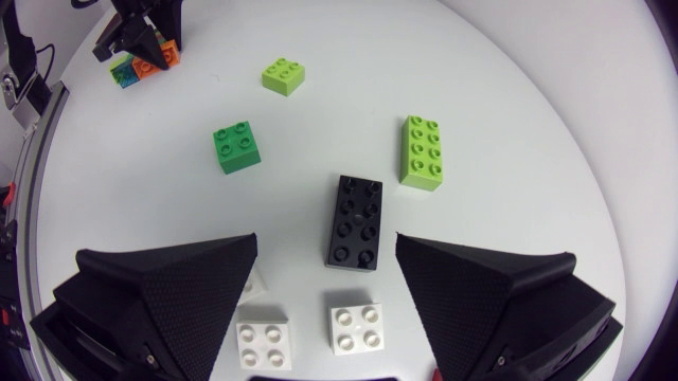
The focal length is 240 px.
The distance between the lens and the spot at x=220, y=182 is 0.18m.
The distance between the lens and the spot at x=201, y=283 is 0.06m.
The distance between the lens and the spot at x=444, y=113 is 0.24m.
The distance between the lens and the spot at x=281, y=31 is 0.29m.
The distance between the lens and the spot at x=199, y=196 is 0.17m.
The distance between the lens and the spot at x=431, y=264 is 0.08m.
